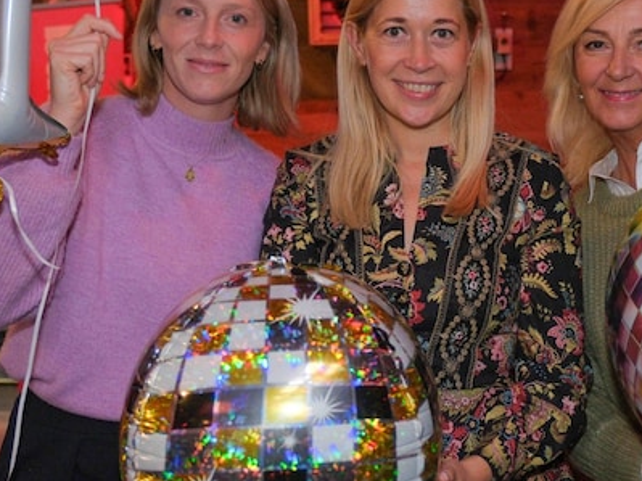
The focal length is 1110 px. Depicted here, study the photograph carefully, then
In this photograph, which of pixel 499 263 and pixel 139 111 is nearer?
pixel 499 263

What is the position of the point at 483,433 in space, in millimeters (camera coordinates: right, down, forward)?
(190, 226, 1289)

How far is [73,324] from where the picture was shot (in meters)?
1.55

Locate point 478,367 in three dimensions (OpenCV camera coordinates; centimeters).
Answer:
(20, 16, 140)

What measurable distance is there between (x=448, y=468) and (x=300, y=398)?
0.32 metres

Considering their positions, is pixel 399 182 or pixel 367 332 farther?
pixel 399 182

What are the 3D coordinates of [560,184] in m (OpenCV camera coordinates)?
(0.32, -0.07, 1.44)

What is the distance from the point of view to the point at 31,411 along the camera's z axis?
5.25 ft

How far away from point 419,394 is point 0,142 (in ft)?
1.68

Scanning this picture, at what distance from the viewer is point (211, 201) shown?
5.18 feet

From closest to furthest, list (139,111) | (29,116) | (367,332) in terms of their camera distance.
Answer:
(367,332), (29,116), (139,111)

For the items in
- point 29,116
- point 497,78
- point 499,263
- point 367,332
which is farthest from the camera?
point 497,78

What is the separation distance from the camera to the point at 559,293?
136cm

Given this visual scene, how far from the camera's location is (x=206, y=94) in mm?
1581

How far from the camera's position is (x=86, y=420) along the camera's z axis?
5.09ft

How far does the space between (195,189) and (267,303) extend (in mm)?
721

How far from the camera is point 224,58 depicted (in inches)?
62.2

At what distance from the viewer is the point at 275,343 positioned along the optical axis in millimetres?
868

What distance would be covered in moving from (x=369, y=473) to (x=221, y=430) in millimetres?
120

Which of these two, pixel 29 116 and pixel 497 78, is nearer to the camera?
pixel 29 116

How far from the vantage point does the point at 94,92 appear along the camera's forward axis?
55.9 inches

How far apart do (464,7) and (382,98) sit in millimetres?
161

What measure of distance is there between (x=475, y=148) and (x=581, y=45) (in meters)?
0.23
